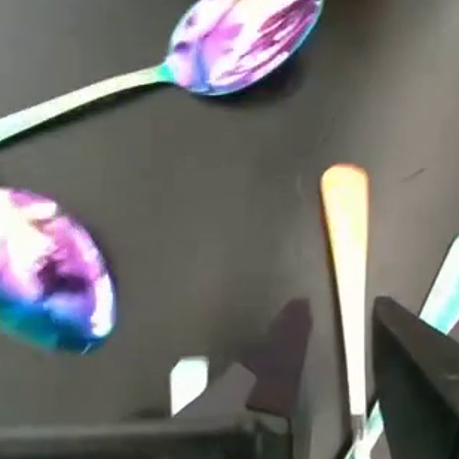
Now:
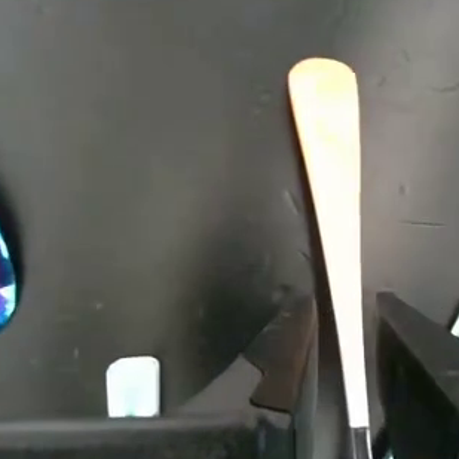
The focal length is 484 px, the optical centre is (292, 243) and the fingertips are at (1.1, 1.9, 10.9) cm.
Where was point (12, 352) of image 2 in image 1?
[108, 355]
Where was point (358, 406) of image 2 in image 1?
[352, 394]
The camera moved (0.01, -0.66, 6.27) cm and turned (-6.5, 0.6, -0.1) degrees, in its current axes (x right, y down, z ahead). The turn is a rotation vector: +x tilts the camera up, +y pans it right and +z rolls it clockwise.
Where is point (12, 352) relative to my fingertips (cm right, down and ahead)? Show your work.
In image 1: (108, 355)
Lens distortion: small
With the camera's turn undone = (108, 355) rotated by (6.5, -0.6, 0.1) degrees = (106, 298)
Disparity in x = 106 - 12 = 94 px
Pixels from centre = 106 - 292 = -186 px
Depth = (focal length * move right - pixels from centre * move ahead) / disparity = (484 * 0.01 - (-186) * 6.27) / 94 = (4.84 - (-1166.22)) / 94 = 1171.06 / 94 = 12.5 cm
Right of the camera = (x - centre x) * depth / focal length = (12 - 292) * 12.5 / 484 = -7.2 cm
Down from the camera = (y - centre y) * depth / focal length = (352 - 243) * 12.5 / 484 = 2.8 cm
Offset = (right, down, depth) - fingertips = (-7.2, 2.8, 12.5) - (1.1, 1.9, 10.9) = (-8.3, 0.9, 1.6) cm
Would closing now pinch that exact spot? no
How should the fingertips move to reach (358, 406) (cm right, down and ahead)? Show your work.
In image 1: (352, 394)
Lens distortion: small
With the camera's turn undone = (352, 394) rotated by (6.5, -0.6, 0.1) degrees = (345, 336)
Disparity in y = 336 - 406 = -70 px
Pixels from centre = 336 - 243 = 93 px
Depth = (focal length * move down - pixels from centre * move ahead) / disparity = (484 * (-0.66) - 93 * 6.27) / (-70) = (-319.44 - 583.11) / (-70) = -902.55 / (-70) = 12.9 cm
Right of the camera = (x - centre x) * depth / focal length = (358 - 292) * 12.9 / 484 = 1.8 cm
Down from the camera = (y - centre y) * depth / focal length = (406 - 243) * 12.9 / 484 = 4.3 cm
Offset = (right, down, depth) - fingertips = (1.8, 4.3, 12.9) - (1.1, 1.9, 10.9) = (0.7, 2.4, 2.0) cm
Would closing now pinch that exact spot? no
